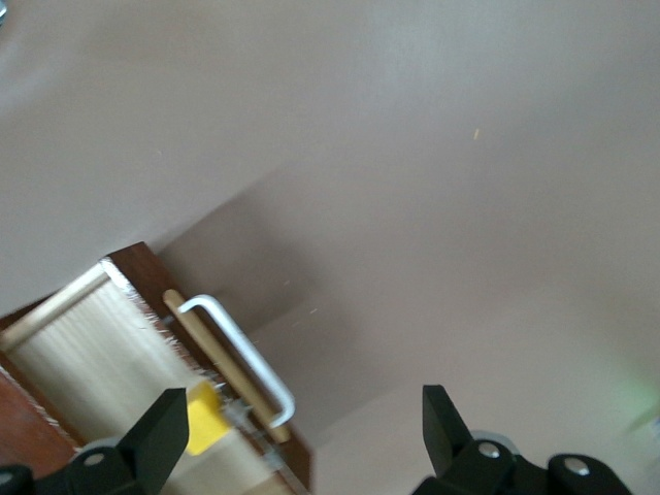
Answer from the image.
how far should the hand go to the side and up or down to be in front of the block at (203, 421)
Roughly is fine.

Left by 12 cm and down by 14 cm.

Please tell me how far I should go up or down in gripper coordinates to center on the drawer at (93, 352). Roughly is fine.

Down by 9 cm.

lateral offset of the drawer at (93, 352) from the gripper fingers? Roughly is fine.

Left by 25 cm.

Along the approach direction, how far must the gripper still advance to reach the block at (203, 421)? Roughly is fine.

23 cm.

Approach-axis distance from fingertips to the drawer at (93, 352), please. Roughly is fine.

27 cm.

